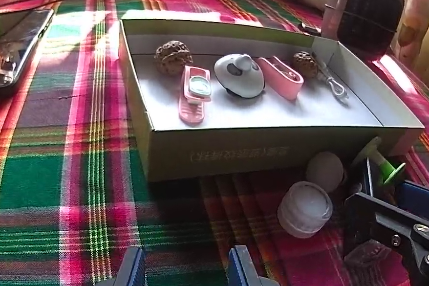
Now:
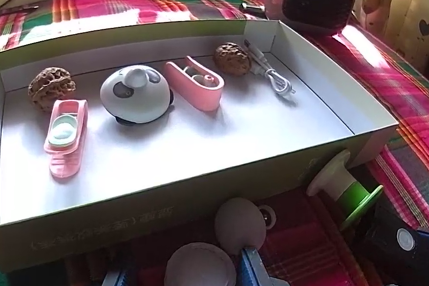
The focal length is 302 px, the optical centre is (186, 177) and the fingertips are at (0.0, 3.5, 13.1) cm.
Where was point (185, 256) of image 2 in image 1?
[299, 188]
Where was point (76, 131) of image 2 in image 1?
[210, 88]
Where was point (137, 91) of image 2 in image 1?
[244, 73]
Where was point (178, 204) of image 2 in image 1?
[292, 146]
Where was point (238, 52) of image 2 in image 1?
[311, 60]
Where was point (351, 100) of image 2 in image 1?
[390, 108]
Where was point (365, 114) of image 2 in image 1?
[400, 119]
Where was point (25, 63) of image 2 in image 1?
[144, 34]
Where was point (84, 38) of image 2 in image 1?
[197, 25]
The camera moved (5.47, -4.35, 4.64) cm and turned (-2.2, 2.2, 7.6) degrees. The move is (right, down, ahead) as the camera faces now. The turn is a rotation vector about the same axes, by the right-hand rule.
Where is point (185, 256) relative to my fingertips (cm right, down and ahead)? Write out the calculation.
In image 1: (299, 188)
Lens distortion: small
With the camera's turn undone = (299, 188) rotated by (2.2, -2.2, -7.6) degrees = (286, 162)
Shift in x = 286 − 185 = 101 px
Pixels from centre = 286 − 186 = 100 px
Depth = (focal length × move right − pixels from centre × move ahead) / shift = (302 × 5.47 − 100 × 4.64) / 101 = (1651.94 − 464) / 101 = 1187.94 / 101 = 11.8 cm
Right of the camera = (x − centre x) × depth / focal length = (185 − 186) × 11.8 / 302 = 0.0 cm
Down from the camera = (y − centre y) × depth / focal length = (256 − 177) × 11.8 / 302 = 3.1 cm
From the fingertips = (right, down, depth) − fingertips = (0.0, 3.1, 11.8) − (0.0, 3.5, 13.1) = (0.0, -0.4, -1.3) cm
Would closing now pinch that exact spot? yes
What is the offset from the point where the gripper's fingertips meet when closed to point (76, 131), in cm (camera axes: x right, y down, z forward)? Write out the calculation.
In image 1: (210, 88)
Lens distortion: small
With the camera's turn undone = (210, 88) rotated by (2.2, -2.2, -7.6) degrees = (186, 74)
Shift in x = 186 − 76 = 110 px
Pixels from centre = 186 − 186 = 0 px
Depth = (focal length × move right − pixels from centre × move ahead) / shift = (302 × 5.47 − 0 × 4.64) / 110 = (1651.94 − 0) / 110 = 1651.94 / 110 = 15.0 cm
Right of the camera ≈ -5.8 cm
Down from the camera ≈ -2.4 cm
From the fingertips = (right, down, depth) − fingertips = (-5.8, -2.4, 15.0) − (0.0, 3.5, 13.1) = (-5.8, -5.9, 1.9) cm
Would closing now pinch that exact spot? no
